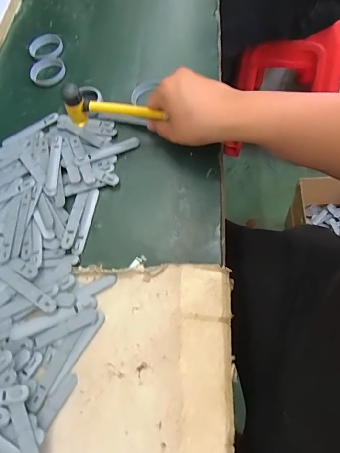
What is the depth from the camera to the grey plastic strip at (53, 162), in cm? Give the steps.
Opposite edges: (58, 135), (49, 196)
Real span parallel to the image plane ≈ 8.6 cm
Span in pixels = √((58 - 49)² + (196 - 135)²) = 62 px
Focal length ≈ 330 px
Depth = focal length × real span / span in pixels = 330 × 8.6 / 62 = 45.8 cm
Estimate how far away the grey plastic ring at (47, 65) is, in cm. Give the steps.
Opposite edges: (29, 72), (65, 72)
Real span parallel to the image plane ≈ 6.2 cm
Span in pixels = 65 - 29 = 36 px
Depth = focal length × real span / span in pixels = 330 × 6.2 / 36 = 56.8 cm
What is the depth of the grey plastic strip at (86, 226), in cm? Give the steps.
Opposite edges: (95, 189), (75, 255)
Real span parallel to the image plane ≈ 8.8 cm
Span in pixels = √((95 - 75)² + (255 - 189)²) = 69 px
Depth = focal length × real span / span in pixels = 330 × 8.8 / 69 = 42.1 cm
